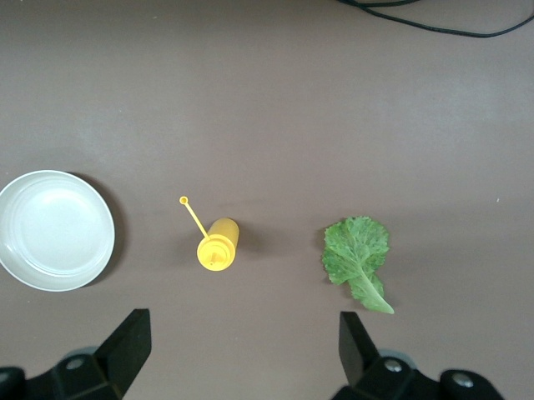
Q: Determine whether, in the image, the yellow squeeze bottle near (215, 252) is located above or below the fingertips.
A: above
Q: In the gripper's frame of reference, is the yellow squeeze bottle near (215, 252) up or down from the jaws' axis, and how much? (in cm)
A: down 2.9 cm
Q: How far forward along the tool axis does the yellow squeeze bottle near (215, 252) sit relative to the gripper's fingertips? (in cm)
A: 22.8 cm
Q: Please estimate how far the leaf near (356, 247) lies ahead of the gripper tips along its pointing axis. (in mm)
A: 361 mm
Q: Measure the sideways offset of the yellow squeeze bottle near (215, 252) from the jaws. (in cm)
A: left 5.2 cm
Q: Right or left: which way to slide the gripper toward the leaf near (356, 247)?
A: right
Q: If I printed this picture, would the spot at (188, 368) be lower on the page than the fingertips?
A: yes
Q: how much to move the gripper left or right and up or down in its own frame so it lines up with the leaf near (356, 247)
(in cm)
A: right 15.8 cm, then down 5.9 cm
